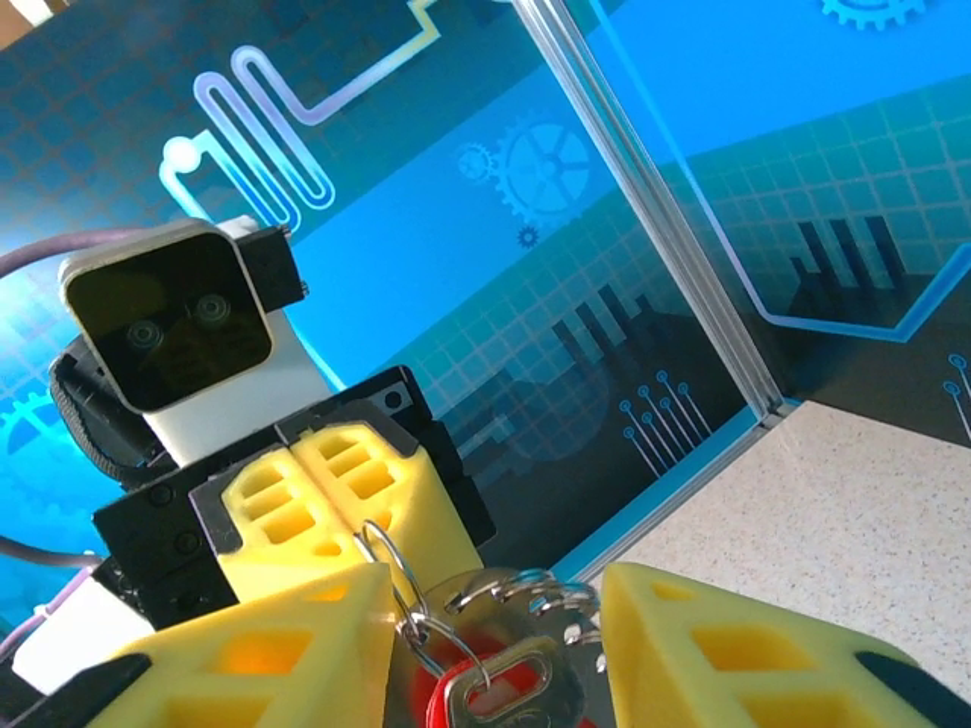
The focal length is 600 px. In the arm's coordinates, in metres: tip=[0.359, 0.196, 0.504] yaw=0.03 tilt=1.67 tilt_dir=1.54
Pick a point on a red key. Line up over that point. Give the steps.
Red key: at (455, 690)
Spot straight below the gripper: (587, 704)
Error right in the picture ≈ -0.018 m
Error up in the picture ≈ 0.001 m
Picture right, in the arm's axes = (cos(yaw), sin(yaw)) = (cos(0.03), sin(0.03)) = (1.000, 0.030)
Picture up, in the arm's axes = (-sin(yaw), cos(yaw)) = (-0.030, 1.000)
Move = error right * picture right + error up * picture up = -0.018 * (1.000, 0.030) + 0.001 * (-0.030, 1.000) = (-0.018, 0.000) m
New position = tip + move = (0.359, 0.196) + (-0.018, 0.000) = (0.341, 0.196) m
Distance to move = sqrt((-0.018)^2 + 0.000^2) = 0.018 m
Lined up before moving (within 0.02 m)? 0.018 < 0.02, so yes
